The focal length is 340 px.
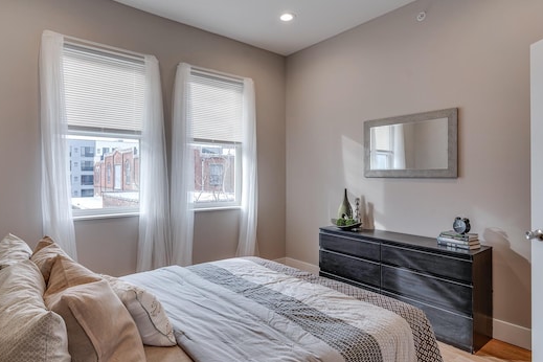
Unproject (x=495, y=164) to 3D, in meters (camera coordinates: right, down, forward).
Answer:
(1.73, -0.13, 2.76)

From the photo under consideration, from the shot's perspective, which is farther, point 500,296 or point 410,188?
point 410,188

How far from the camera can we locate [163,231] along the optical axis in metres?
3.38

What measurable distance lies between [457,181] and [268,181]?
216 cm

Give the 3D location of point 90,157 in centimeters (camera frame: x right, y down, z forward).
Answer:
(-169, -22, 309)

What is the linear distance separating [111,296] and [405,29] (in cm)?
336

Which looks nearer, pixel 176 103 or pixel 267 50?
pixel 176 103

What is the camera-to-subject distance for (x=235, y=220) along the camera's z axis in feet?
13.4

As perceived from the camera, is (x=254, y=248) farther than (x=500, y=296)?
Yes

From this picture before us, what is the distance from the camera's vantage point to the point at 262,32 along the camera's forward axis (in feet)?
12.6

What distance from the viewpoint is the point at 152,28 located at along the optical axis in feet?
11.0

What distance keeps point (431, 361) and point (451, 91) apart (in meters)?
2.23

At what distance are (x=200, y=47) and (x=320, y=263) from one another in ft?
8.74

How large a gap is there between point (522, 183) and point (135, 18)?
3613mm

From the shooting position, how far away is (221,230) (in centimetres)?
396

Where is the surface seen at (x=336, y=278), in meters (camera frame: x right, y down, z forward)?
(0.63, 0.96, 3.41)

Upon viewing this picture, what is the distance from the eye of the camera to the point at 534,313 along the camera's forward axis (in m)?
2.15

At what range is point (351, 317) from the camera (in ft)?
5.26

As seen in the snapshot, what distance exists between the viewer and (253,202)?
163 inches

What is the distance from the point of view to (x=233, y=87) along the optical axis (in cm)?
403

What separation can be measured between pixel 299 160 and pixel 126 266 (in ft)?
7.82

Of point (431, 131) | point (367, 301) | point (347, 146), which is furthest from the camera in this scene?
point (347, 146)

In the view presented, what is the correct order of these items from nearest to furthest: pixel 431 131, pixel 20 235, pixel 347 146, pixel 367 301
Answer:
1. pixel 367 301
2. pixel 20 235
3. pixel 431 131
4. pixel 347 146
